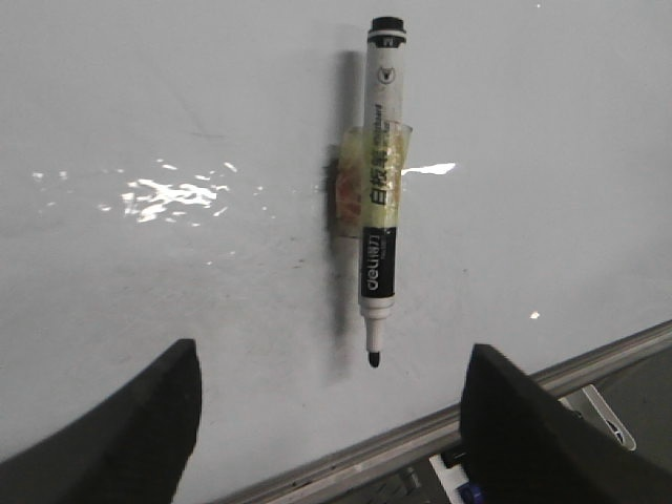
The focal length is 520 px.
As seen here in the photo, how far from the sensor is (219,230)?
0.633 ft

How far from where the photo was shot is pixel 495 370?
0.10m

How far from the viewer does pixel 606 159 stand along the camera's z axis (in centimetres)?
31.4

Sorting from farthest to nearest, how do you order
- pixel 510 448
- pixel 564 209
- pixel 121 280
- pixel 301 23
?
pixel 564 209 → pixel 301 23 → pixel 121 280 → pixel 510 448

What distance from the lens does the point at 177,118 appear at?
18.0 cm

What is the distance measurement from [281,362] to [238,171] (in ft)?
0.26

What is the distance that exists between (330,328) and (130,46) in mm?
133

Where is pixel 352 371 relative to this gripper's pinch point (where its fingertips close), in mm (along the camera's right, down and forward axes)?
(7, 30, 118)

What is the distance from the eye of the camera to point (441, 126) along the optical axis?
24.4 centimetres

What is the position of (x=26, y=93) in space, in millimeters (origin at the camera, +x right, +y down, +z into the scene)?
(-93, -41, 157)

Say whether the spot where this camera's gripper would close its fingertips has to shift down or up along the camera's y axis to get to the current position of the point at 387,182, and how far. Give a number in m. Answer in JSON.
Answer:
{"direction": "up", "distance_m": 0.052}

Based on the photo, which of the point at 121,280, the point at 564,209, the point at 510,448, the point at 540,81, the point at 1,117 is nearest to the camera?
the point at 510,448

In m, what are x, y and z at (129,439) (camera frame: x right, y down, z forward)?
(-0.029, 0.030, 0.074)

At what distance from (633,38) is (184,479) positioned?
33.9 centimetres

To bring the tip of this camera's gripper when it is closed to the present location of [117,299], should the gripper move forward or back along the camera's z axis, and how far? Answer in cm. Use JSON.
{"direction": "forward", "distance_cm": 6.1}

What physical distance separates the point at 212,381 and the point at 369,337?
2.49 inches

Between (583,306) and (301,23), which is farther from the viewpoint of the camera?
(583,306)

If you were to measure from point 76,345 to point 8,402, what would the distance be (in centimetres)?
2.5

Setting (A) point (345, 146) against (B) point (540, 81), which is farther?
(B) point (540, 81)

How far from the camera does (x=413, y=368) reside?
25.3 cm

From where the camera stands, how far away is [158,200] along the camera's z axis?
0.18 m

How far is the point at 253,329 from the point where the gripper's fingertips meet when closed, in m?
0.10

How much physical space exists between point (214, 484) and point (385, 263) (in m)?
0.11

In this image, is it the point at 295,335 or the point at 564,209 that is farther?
the point at 564,209

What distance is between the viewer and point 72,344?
6.77 inches

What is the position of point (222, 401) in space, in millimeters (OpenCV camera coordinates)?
(-45, 66, 202)

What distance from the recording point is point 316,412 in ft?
0.74
